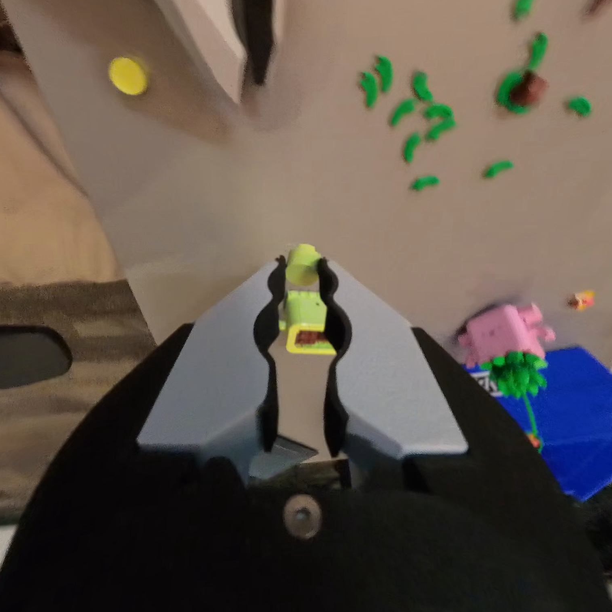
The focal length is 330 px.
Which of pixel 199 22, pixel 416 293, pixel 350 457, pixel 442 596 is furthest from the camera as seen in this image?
pixel 416 293

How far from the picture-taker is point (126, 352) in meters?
1.287

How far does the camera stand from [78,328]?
1178 millimetres

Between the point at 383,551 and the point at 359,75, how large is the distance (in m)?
0.211

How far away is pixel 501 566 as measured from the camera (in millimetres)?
47

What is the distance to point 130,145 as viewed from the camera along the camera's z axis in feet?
0.629

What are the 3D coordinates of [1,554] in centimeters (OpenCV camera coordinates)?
(-199.2, 160.9, 219.8)

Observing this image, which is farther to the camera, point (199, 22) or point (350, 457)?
point (199, 22)

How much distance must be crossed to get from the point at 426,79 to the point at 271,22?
100mm

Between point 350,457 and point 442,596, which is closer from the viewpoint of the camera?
point 442,596

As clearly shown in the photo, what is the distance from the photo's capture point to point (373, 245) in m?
0.260

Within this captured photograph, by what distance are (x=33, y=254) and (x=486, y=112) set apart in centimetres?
37.6

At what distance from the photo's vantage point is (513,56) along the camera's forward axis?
0.179 metres

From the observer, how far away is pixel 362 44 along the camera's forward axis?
0.168m

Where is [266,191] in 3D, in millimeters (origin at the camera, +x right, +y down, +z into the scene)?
(-27, -79, 220)

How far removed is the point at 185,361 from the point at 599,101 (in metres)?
0.281

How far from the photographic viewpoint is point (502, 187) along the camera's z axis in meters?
0.235

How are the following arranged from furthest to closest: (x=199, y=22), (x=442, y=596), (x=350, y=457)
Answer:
1. (x=199, y=22)
2. (x=350, y=457)
3. (x=442, y=596)

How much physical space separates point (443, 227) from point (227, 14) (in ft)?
0.655

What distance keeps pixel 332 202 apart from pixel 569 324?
0.304 m

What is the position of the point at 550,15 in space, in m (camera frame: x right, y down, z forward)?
(0.130, -0.155, 0.167)

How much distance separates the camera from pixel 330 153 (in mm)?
206
